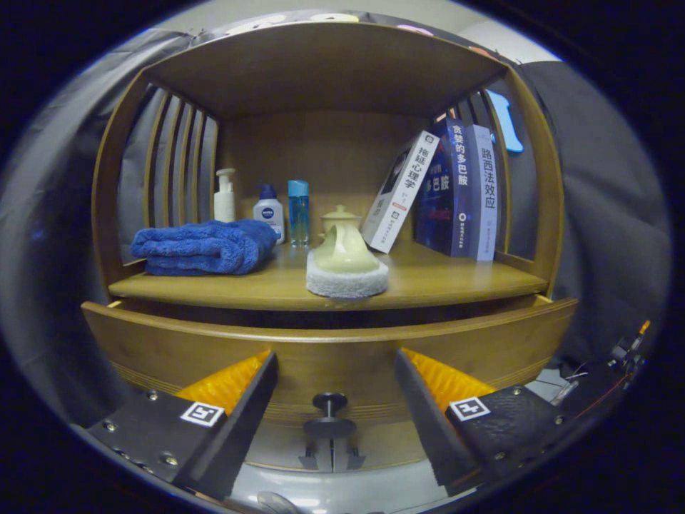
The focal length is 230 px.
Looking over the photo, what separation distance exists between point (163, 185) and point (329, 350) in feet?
1.193

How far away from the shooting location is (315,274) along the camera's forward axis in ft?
0.613

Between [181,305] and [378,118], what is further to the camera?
[378,118]

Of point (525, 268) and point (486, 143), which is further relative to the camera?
point (486, 143)

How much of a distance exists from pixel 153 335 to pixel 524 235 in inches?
17.76

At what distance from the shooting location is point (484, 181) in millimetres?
281

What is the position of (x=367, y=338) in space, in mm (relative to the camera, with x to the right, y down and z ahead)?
(16, 58, 139)

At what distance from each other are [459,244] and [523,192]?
0.525 meters

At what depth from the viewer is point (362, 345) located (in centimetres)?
13.7

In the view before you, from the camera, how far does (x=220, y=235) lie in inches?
8.88

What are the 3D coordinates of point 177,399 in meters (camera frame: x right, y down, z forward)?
(-0.069, 0.067, 0.060)

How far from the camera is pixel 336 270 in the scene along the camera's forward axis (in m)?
0.183

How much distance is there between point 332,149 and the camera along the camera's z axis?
0.472 m

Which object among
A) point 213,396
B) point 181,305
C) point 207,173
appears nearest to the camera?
point 213,396

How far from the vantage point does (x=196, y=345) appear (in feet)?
0.431

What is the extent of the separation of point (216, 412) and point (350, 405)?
11.3 cm

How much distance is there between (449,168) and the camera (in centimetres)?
31.0

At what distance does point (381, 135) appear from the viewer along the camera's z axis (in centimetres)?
46.7

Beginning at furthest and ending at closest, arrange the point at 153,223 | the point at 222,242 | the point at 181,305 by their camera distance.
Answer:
the point at 153,223 > the point at 222,242 > the point at 181,305

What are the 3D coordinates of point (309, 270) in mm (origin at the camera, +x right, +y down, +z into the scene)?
(-28, 13, 196)

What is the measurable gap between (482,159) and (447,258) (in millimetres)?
185

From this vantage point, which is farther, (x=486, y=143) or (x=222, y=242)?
(x=486, y=143)

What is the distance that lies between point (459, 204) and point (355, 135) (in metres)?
0.308
